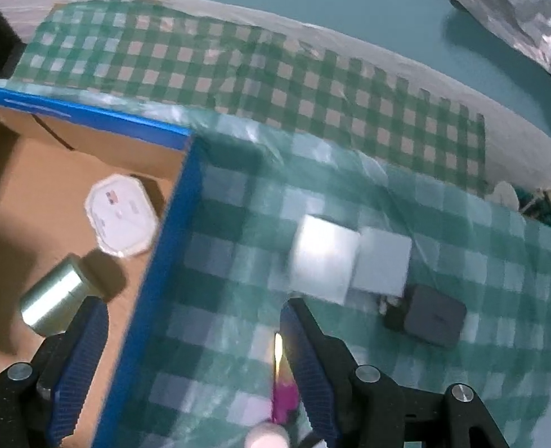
Question: I want the one farther from the camera, the surface at (177,185) or the surface at (268,335).
(A) the surface at (177,185)
(B) the surface at (268,335)
Answer: B

Question: Estimate the distance from the camera to the surface at (455,393).
(A) 0.07 m
(B) 0.25 m
(C) 0.14 m
(D) 0.45 m
Answer: A

Question: Guess how far the surface at (0,84) is from the lens.
(A) 0.53 m
(B) 0.26 m
(C) 1.08 m
Answer: B

Question: Looking at this photo, would you say the surface at (267,369) is nearer to the camera than the surface at (329,69)?
(A) Yes
(B) No
Answer: A

Question: Estimate the real-world distance between the surface at (268,335) and the surface at (442,373).
(A) 0.09 m
(B) 0.04 m
(C) 0.18 m
Answer: C

Question: the depth at the surface at (442,373)?
(A) 0.18 m
(B) 0.06 m
(C) 0.29 m
(D) 0.11 m
Answer: C

Question: distance the surface at (267,369) and the surface at (0,84)
(A) 0.21 m
(B) 0.40 m
Answer: B

